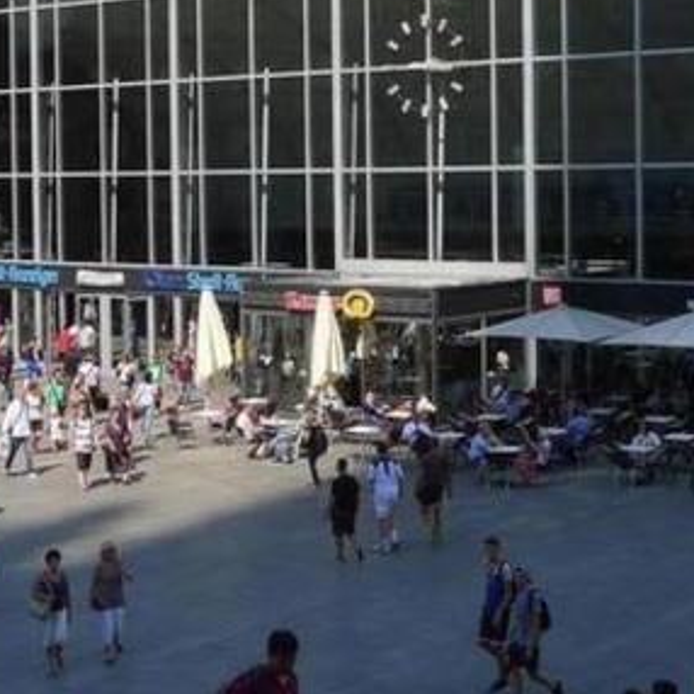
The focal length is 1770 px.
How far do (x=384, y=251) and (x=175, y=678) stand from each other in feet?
75.1

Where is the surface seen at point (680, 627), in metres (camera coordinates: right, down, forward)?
(3.75, 3.14, 20.06)

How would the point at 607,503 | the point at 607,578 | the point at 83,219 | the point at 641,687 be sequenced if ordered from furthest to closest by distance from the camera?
the point at 83,219 > the point at 607,503 > the point at 607,578 > the point at 641,687

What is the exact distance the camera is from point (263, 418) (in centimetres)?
3453

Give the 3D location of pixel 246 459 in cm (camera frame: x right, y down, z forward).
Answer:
(-186, 207, 3293)

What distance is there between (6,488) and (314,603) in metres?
10.3

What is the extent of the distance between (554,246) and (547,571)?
15436 mm

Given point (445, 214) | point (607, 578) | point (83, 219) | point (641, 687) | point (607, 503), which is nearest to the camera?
point (641, 687)

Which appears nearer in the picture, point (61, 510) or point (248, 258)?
point (61, 510)

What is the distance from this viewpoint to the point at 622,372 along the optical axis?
3583cm

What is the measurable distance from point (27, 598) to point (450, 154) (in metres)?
19.4

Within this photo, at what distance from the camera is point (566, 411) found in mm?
32680

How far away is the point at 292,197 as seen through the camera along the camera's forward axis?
4211cm

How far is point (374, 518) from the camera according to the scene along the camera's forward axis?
26.9m

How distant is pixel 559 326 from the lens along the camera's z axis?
107 feet

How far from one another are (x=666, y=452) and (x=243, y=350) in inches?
455

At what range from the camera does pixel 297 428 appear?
108 feet

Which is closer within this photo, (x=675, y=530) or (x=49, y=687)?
(x=49, y=687)

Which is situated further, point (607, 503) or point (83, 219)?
point (83, 219)

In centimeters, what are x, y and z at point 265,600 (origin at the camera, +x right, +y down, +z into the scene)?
(-99, 309, 2187)

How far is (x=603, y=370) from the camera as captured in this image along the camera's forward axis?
119ft

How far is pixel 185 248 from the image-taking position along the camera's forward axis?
44591 mm

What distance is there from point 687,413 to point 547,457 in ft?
17.9
